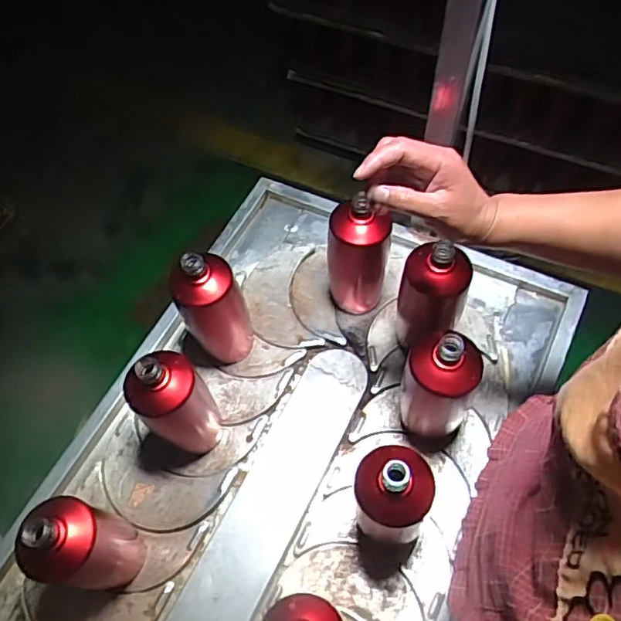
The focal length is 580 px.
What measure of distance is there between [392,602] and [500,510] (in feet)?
0.787

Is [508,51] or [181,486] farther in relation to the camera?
[508,51]

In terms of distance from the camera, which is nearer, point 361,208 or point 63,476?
point 361,208

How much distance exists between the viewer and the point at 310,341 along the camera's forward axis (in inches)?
33.26

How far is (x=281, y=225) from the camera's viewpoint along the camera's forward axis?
0.980 metres

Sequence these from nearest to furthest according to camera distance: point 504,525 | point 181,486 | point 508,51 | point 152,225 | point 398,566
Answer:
1. point 504,525
2. point 398,566
3. point 181,486
4. point 508,51
5. point 152,225

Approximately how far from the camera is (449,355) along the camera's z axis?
601 mm

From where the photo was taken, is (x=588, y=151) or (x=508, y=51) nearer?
(x=508, y=51)

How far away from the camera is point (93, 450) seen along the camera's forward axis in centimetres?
78.7

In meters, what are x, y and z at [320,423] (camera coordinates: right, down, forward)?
(0.014, 0.152, 0.775)

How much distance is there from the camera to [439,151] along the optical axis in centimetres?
47.4

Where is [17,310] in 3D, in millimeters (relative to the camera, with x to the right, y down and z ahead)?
(-868, -1, 1707)

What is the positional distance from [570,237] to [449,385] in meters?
0.197

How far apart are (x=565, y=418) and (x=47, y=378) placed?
174.6 cm

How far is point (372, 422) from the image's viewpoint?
2.527 feet

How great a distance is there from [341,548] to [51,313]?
4.414 feet

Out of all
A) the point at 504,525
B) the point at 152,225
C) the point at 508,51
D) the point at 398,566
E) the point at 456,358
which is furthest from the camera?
the point at 152,225

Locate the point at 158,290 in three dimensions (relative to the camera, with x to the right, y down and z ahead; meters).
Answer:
(-0.471, -0.064, 1.789)

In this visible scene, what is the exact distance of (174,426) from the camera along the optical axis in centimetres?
70.0

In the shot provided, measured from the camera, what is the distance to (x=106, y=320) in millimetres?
1776

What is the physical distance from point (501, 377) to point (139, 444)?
500mm

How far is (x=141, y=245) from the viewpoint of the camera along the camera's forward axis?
1962 millimetres

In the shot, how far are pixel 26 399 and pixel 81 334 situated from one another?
0.866ft
